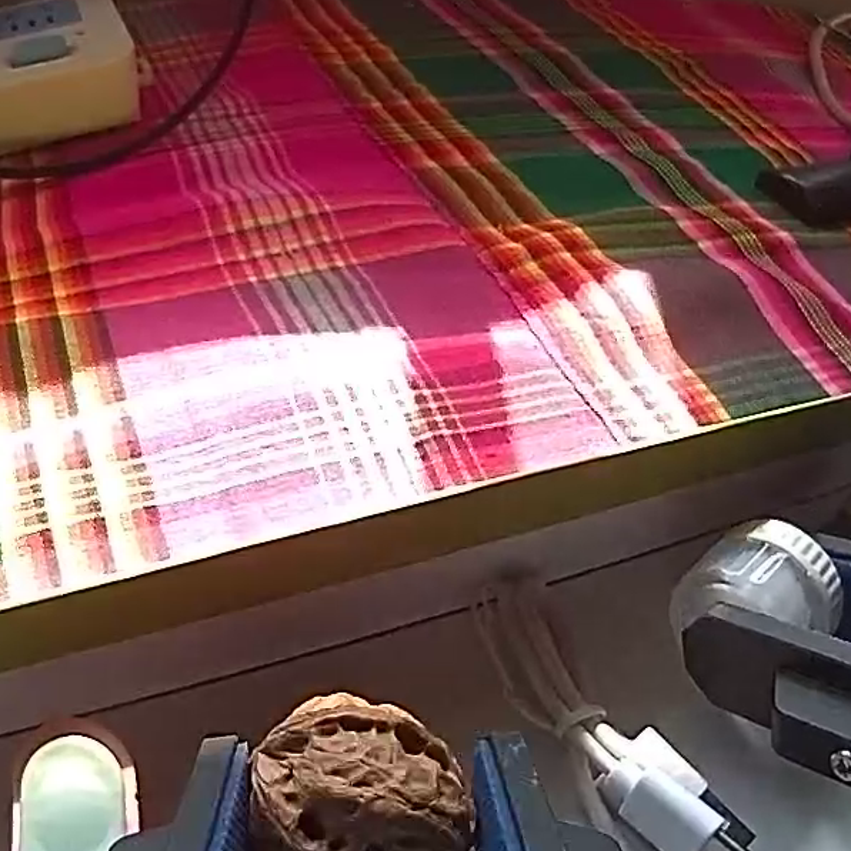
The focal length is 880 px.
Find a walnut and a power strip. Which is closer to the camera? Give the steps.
Walnut: pixel (356, 798), depth ≈ 10.4 cm
Power strip: pixel (46, 70), depth ≈ 22.6 cm
Comparison: 10.4 < 22.6
Closer: walnut
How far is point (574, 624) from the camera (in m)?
0.154
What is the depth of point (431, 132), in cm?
26.1
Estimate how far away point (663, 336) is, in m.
0.206
